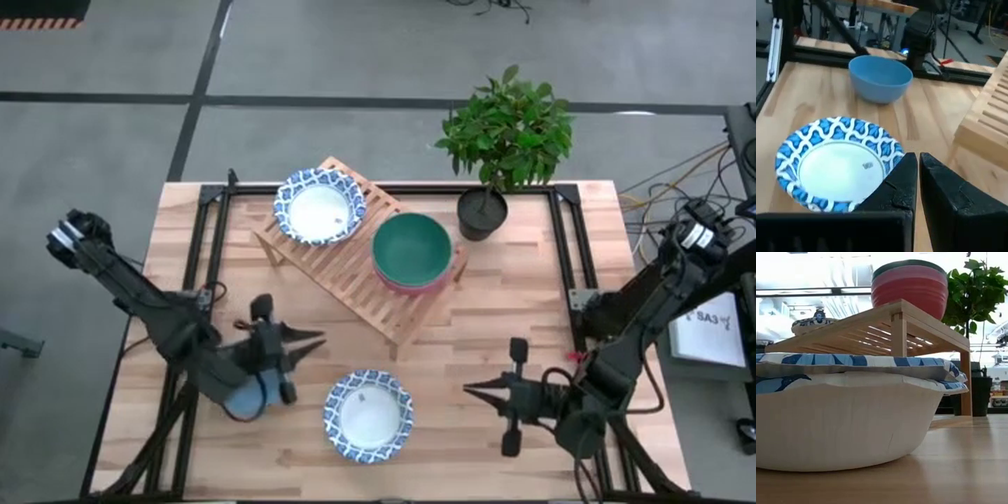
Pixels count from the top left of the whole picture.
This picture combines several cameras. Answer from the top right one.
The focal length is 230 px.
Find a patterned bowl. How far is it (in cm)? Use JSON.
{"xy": [839, 162], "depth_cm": 37.4}
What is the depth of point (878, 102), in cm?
52.5
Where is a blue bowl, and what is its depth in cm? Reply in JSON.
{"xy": [880, 76], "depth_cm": 58.9}
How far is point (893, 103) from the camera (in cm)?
56.4
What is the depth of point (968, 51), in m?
4.065
